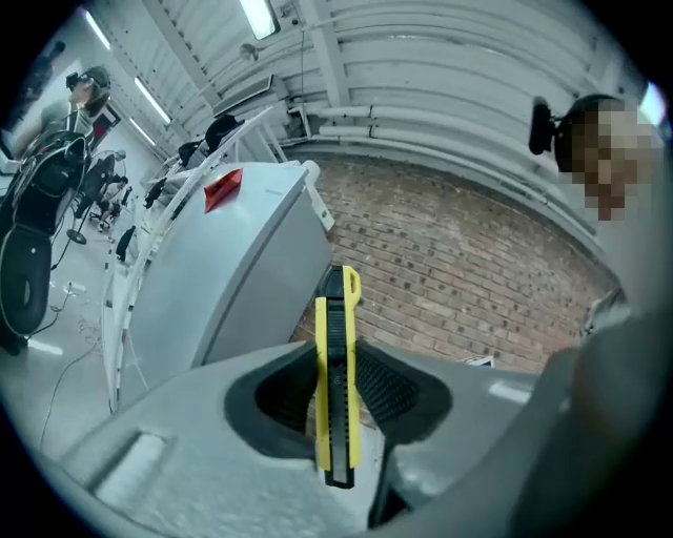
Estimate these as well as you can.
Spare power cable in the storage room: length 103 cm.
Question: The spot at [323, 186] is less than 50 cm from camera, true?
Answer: no

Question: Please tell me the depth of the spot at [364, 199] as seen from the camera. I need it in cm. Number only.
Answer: 108.1

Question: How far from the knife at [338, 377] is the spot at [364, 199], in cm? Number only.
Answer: 115.5

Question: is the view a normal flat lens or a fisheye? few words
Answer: Fisheye, with dark corners

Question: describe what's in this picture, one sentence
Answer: A fisheye view of a gripper holding a yellow and black utility knife in a workshop-like room, with a red object on a grey-white surface, a brick area, and people in the background.

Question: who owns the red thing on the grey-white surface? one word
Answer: Unknown

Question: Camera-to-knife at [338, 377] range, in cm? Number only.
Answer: 9.6

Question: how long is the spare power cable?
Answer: 103 cm

